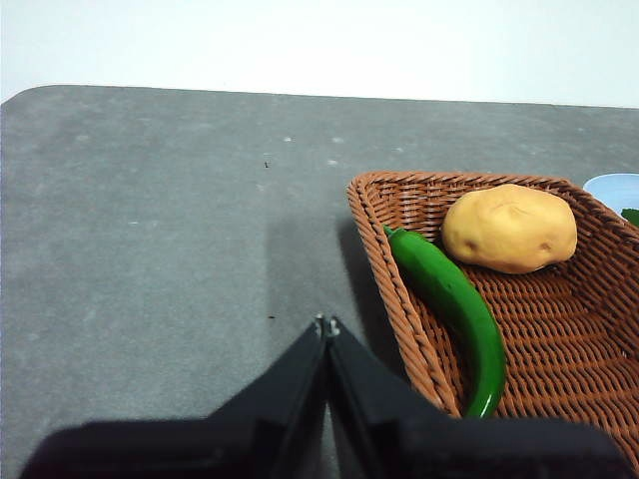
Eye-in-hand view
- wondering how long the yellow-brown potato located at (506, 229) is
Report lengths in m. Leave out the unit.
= 0.091
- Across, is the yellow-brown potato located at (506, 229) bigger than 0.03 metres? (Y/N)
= Y
